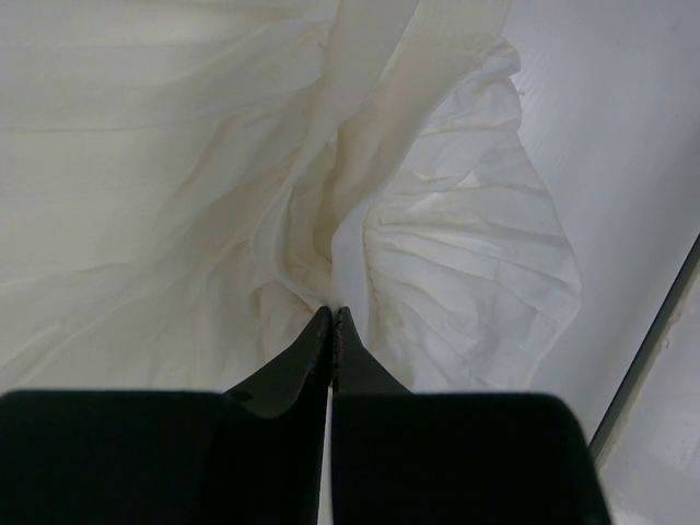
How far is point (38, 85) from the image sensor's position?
176 mm

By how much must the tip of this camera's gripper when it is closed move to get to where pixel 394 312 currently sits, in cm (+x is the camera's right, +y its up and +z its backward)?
(2.8, -0.6, -6.5)

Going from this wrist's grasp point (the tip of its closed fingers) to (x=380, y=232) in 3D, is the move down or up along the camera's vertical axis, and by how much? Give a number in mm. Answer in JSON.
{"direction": "up", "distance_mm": 33}

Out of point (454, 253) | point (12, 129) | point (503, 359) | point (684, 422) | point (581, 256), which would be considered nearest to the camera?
point (12, 129)

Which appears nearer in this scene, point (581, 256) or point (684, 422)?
point (581, 256)

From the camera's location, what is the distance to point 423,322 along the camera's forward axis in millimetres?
221

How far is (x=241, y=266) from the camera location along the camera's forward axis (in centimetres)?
20.1

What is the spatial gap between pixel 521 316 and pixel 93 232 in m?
0.23

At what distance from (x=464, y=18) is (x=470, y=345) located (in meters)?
0.18

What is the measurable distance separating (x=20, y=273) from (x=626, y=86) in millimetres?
365

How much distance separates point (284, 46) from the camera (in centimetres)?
19.5

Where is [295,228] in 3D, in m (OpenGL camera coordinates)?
(-0.025, 0.018, -0.196)

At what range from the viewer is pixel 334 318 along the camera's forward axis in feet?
0.44

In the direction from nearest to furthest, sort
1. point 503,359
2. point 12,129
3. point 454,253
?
point 12,129 → point 454,253 → point 503,359

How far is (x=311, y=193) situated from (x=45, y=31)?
127 mm

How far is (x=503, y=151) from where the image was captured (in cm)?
23.3

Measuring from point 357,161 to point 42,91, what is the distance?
0.443 ft

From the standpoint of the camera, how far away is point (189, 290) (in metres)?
0.20

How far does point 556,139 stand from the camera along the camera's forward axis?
271 millimetres

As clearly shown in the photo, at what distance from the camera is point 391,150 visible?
19.9cm

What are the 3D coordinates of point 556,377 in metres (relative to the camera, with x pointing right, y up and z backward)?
(0.141, -0.076, -0.291)

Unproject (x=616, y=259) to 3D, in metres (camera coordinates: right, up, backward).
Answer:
(0.187, 0.005, -0.299)

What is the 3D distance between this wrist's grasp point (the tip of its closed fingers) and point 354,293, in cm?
4.7

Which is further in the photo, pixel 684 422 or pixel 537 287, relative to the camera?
pixel 684 422

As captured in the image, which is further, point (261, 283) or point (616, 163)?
point (616, 163)

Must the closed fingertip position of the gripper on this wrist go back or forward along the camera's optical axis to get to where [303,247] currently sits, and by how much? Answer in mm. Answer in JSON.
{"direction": "forward", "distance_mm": 46}

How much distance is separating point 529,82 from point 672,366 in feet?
0.80
